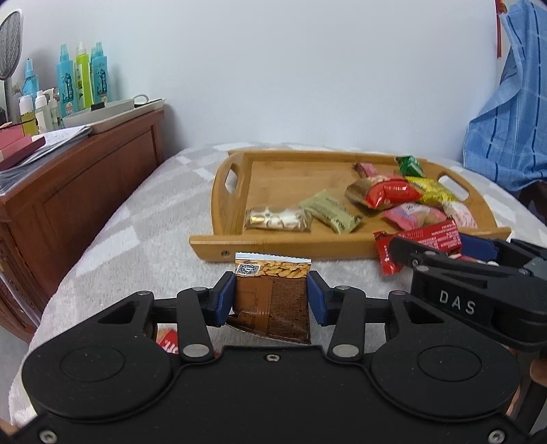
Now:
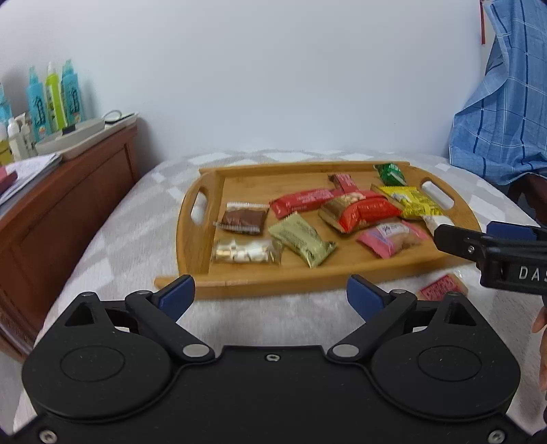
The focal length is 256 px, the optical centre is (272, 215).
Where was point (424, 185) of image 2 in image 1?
[441, 179]
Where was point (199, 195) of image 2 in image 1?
[231, 170]
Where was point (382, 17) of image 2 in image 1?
[404, 23]
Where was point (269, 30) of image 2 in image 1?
[298, 29]
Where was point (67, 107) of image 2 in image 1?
[94, 88]
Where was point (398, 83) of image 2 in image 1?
[417, 87]
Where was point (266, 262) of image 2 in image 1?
[298, 229]
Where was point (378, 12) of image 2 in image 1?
[401, 18]
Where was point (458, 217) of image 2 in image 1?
[473, 206]
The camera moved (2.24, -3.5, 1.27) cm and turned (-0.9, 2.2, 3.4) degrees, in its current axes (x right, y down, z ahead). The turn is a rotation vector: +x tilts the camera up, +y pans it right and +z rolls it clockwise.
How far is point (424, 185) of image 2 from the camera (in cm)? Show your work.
Match in image 1: (441, 179)
Lens distortion: too large to triangulate
Depth ≈ 35.8 cm
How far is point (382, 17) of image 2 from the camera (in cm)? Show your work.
Match in image 1: (404, 23)
Lens distortion: too large to triangulate
Depth ≈ 46.0 cm
